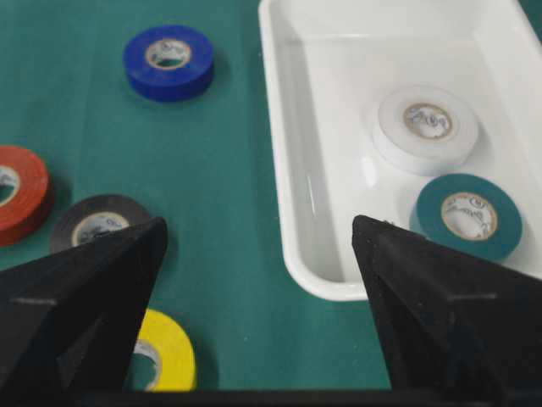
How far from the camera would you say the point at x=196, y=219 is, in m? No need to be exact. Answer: 0.38 m
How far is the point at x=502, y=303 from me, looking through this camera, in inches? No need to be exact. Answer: 3 in
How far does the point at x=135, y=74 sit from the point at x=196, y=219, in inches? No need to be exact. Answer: 6 in
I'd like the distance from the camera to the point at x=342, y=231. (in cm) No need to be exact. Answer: 38 cm
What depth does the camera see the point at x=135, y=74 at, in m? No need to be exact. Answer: 0.44 m
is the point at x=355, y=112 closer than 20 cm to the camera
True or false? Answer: False
